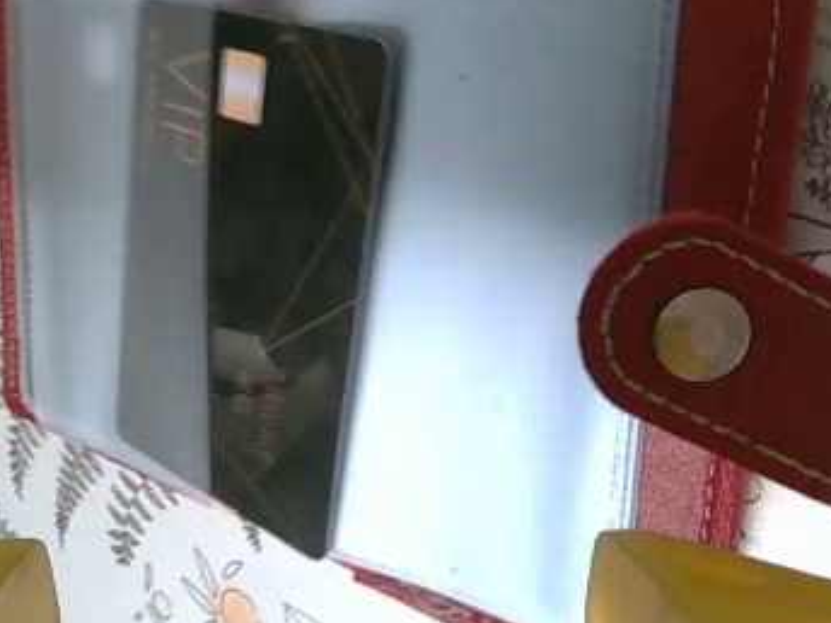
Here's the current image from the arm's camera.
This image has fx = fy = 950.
tool tip to the card holder at (x=535, y=196) along axis = 2 inches
